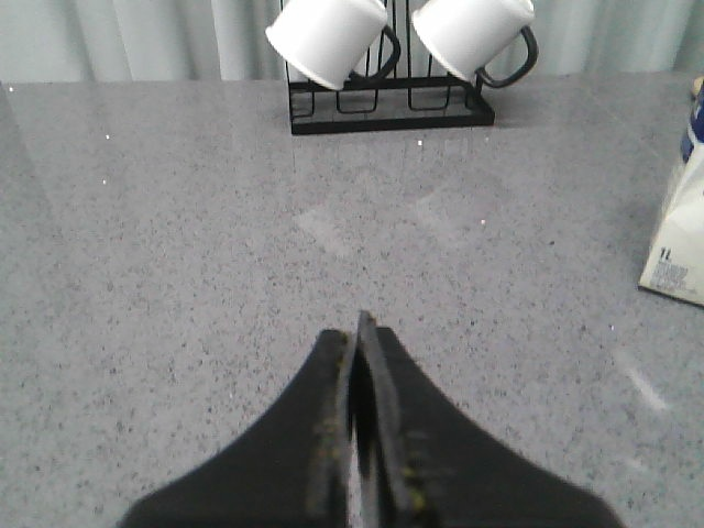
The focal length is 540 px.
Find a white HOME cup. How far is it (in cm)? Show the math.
Position in the image: (463, 33)
Opposite edges: (424, 44), (536, 44)
Size in the image = 536 - 424 = 112 px
Actual size ≈ 10.8 cm
Distance from the camera = focal length × actual size / size in the image = 540 × 10.8 / 112 = 52.1 cm
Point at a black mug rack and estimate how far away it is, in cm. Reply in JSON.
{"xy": [409, 99], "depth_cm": 65.1}
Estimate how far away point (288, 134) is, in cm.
58.5
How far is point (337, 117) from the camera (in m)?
0.619
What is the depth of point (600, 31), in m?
0.734
